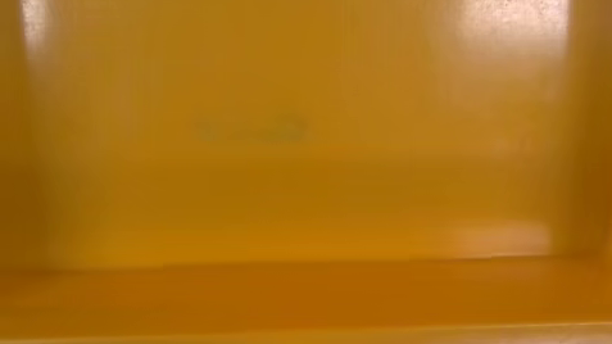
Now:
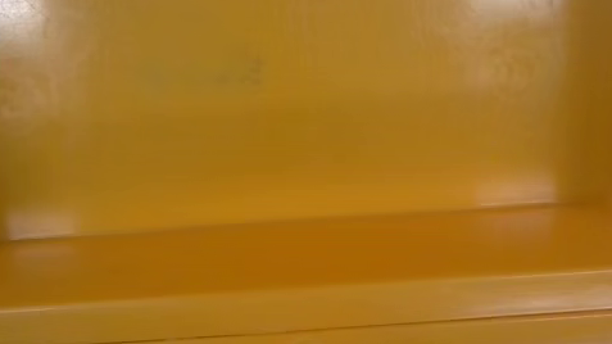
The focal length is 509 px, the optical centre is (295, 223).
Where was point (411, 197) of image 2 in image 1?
[426, 245]
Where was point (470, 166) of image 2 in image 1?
[479, 220]
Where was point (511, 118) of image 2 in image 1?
[516, 181]
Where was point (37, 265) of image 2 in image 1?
[97, 298]
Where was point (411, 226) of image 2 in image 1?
[427, 272]
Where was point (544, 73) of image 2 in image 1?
[545, 144]
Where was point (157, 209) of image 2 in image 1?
[200, 249]
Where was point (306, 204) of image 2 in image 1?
[334, 249]
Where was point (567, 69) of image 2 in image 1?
[565, 141]
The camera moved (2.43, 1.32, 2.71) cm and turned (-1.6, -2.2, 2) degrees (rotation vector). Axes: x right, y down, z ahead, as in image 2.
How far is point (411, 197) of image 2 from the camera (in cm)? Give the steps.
Same point in image 1: (426, 245)
Lens distortion: small
Without the rotation = (426, 245) rotated by (1.6, 2.2, -2) degrees = (447, 226)
Shift in x = 447 - 411 = 36 px
Pixels from centre = 447 - 295 = 152 px
Depth = (focal length · move right - pixels from centre · move ahead) / shift = (509 · 2.43 - 152 · 2.71) / 36 = (1236.87 - 411.92) / 36 = 824.95 / 36 = 22.9 cm
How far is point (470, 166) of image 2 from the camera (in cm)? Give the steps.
Same point in image 1: (479, 220)
Lens distortion: small
Without the rotation = (479, 220) rotated by (1.6, 2.2, -2) degrees = (501, 199)
Shift in y = 199 - 166 = 33 px
Pixels from centre = 199 - 223 = -24 px
Depth = (focal length · move down - pixels from centre · move ahead) / shift = (509 · 1.32 - (-24) · 2.71) / 33 = (671.88 - (-65.04)) / 33 = 736.92 / 33 = 22.3 cm
